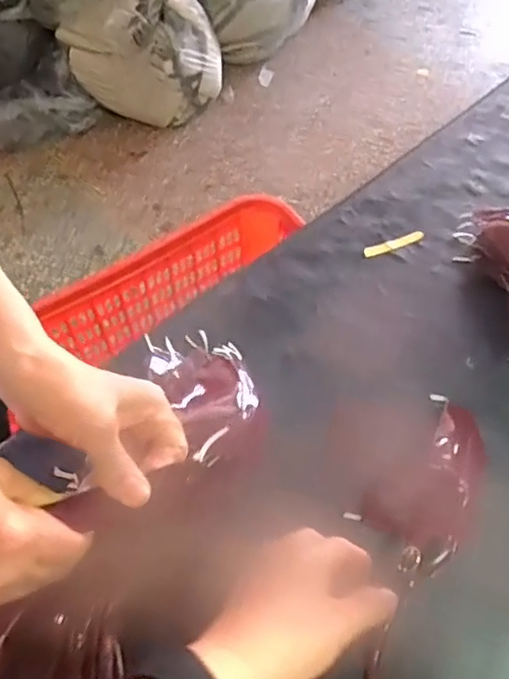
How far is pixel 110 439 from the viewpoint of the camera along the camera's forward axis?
37.1cm

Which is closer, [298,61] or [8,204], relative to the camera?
[8,204]

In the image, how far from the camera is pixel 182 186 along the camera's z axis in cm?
159.9

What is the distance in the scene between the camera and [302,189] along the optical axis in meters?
1.723

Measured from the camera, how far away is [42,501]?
14.81 inches

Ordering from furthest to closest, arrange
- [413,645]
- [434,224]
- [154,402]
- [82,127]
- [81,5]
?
1. [82,127]
2. [81,5]
3. [434,224]
4. [413,645]
5. [154,402]

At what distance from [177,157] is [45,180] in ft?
1.130

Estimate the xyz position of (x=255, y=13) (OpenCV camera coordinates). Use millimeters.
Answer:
(3, -857, 1638)

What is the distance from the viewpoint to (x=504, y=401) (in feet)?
1.880

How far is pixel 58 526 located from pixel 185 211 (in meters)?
1.260

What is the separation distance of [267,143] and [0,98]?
686mm

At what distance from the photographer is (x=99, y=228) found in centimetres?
152.0

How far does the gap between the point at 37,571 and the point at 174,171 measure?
139.9 cm

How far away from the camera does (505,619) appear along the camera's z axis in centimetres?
48.1

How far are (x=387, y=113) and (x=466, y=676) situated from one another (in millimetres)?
1648

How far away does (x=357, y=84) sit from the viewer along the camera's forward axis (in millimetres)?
1828

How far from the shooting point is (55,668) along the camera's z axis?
0.437 m

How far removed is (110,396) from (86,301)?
0.799 metres

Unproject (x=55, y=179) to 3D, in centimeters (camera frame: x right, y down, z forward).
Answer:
(-51.5, -41.5, 161.9)

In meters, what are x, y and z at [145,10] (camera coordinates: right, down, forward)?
(-0.262, -0.791, 1.498)

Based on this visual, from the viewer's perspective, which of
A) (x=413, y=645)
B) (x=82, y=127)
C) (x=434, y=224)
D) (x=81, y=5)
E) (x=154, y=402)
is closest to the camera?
(x=154, y=402)

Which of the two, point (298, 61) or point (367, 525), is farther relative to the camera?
point (298, 61)

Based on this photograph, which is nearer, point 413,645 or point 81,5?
point 413,645
